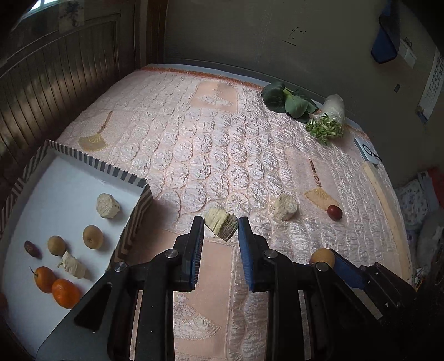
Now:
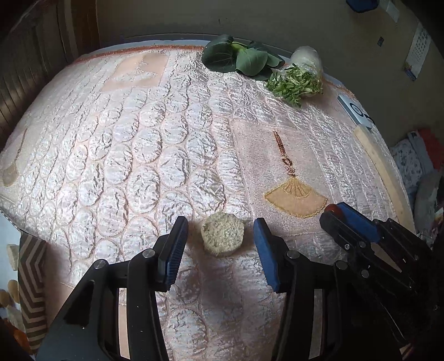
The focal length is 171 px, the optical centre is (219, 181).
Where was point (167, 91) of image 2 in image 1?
[244, 119]
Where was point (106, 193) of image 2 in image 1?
[213, 174]
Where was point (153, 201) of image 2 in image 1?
[246, 184]
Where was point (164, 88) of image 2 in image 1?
[242, 116]
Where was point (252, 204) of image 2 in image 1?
[298, 196]
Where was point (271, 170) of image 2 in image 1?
[307, 181]
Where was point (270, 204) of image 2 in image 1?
[307, 198]
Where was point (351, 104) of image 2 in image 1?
[363, 145]
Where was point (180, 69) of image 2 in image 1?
[249, 104]
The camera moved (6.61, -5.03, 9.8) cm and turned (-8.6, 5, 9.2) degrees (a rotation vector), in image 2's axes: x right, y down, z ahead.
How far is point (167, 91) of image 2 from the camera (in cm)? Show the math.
Match in image 1: (244, 119)
Lens distortion: too large to triangulate
Depth by eye ≈ 19.6 cm
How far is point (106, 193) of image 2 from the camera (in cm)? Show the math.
Match in image 1: (213, 174)
Lens distortion: too large to triangulate
Depth by eye ≈ 12.4 cm
